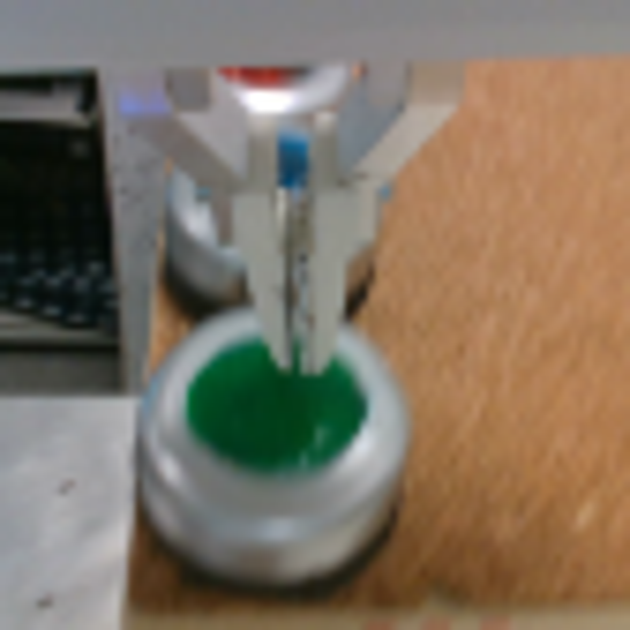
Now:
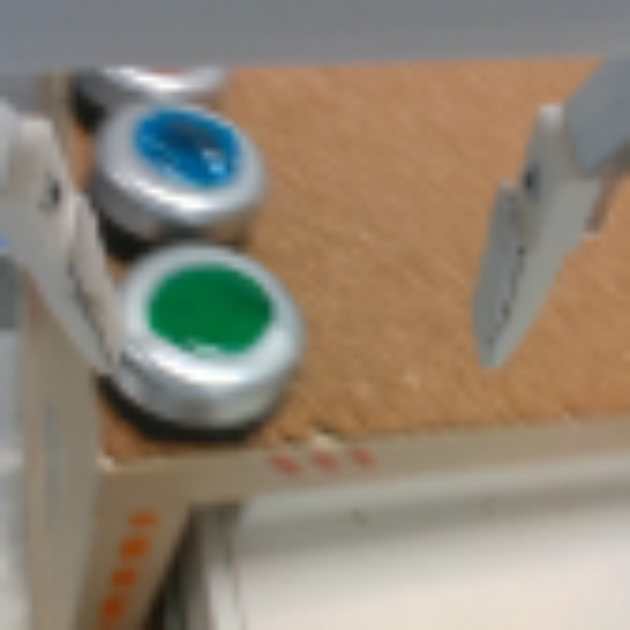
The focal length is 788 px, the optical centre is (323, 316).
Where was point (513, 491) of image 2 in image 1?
out of view
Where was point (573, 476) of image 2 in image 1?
out of view
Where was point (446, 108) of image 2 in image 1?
out of view
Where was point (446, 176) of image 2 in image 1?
out of view
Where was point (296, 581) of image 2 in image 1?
out of view
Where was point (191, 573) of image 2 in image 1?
out of view
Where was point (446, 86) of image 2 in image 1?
out of view
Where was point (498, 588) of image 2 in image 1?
out of view
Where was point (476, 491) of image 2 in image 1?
out of view
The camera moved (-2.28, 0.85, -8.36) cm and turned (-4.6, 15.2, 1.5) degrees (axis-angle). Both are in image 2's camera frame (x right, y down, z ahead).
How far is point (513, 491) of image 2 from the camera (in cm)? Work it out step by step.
Match in image 1: out of view, so can't triangulate
Depth ≈ 43.7 cm
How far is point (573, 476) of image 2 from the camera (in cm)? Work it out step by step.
Match in image 1: out of view, so can't triangulate
Depth ≈ 45.6 cm
